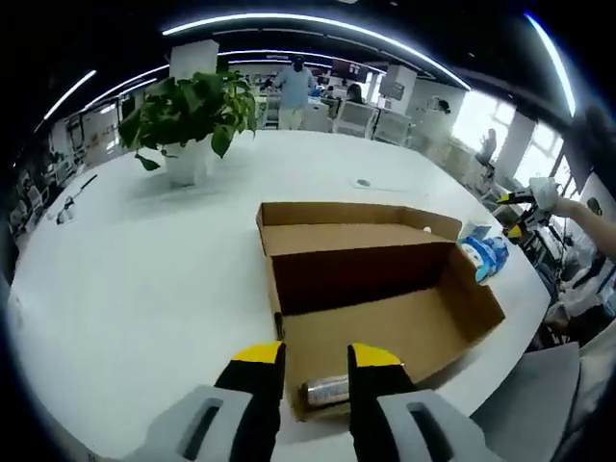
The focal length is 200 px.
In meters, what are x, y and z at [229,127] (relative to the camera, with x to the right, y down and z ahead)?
(-0.196, -0.275, 0.362)

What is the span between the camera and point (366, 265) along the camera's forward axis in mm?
247

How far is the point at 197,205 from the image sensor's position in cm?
37.8

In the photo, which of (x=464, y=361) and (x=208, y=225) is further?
(x=208, y=225)

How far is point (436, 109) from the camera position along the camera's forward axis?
345.4 cm

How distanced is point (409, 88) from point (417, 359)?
236.19 inches

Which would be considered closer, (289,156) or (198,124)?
(198,124)

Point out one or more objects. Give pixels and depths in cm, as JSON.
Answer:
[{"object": "brown cardboard shoe box", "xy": [385, 289], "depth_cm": 29.5}, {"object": "blue packs", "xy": [484, 256], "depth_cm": 35.6}, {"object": "round white table", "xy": [144, 269], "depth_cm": 24.7}, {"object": "potted plant", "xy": [191, 115], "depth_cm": 27.8}]

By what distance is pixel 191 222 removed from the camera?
1.112ft

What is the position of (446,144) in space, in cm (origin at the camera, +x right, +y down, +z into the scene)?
(282.1, -231.3, 333.7)

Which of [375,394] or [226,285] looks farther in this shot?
[226,285]

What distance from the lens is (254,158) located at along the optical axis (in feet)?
1.898

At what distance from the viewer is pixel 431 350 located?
233 millimetres

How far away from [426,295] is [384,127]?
10.097ft

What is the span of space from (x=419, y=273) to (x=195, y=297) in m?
0.339

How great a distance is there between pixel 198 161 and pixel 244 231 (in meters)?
0.246

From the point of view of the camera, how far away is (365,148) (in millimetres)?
843

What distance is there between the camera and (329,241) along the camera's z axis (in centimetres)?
25.0
